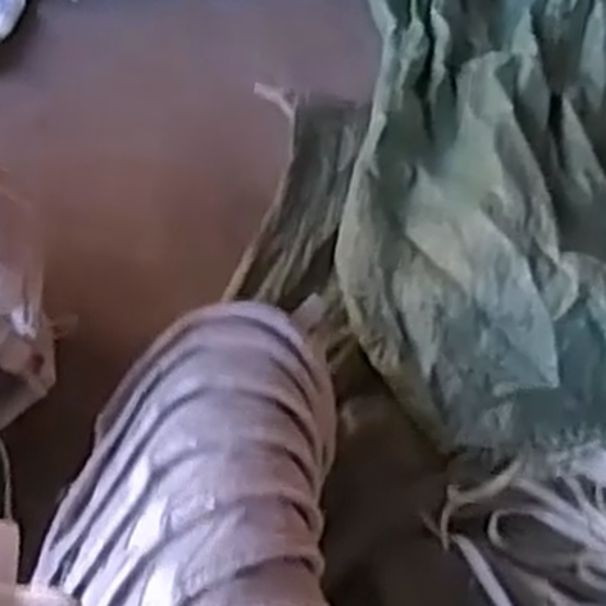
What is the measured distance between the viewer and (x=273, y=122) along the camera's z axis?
1130 millimetres

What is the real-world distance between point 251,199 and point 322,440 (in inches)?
12.96

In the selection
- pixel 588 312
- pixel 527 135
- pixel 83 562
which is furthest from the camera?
pixel 527 135

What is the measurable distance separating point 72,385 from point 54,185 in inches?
9.93

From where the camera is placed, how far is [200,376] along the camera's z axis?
739 millimetres

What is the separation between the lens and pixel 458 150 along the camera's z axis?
3.567 ft

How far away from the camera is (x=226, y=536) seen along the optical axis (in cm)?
67.1

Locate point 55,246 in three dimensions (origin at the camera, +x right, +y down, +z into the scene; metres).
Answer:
(-0.226, -0.052, 1.006)

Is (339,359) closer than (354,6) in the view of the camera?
Yes

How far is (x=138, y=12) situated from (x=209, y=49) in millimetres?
115

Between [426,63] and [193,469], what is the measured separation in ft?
2.028

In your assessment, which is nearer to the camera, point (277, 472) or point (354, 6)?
point (277, 472)

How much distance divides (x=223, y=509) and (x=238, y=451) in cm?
3.9

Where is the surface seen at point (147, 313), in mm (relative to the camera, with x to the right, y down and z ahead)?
(-135, 9, 964)

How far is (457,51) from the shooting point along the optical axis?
3.989 ft

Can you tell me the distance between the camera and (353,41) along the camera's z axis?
123.4 cm

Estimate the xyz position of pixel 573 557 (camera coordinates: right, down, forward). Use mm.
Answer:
(200, 189, 861)

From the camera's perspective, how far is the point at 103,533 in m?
0.699

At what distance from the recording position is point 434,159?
42.55 inches

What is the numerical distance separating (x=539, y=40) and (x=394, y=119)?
226 millimetres

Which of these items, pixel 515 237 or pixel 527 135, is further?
pixel 527 135

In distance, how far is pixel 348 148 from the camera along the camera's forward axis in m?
1.102

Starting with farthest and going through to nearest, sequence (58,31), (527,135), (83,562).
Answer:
1. (58,31)
2. (527,135)
3. (83,562)
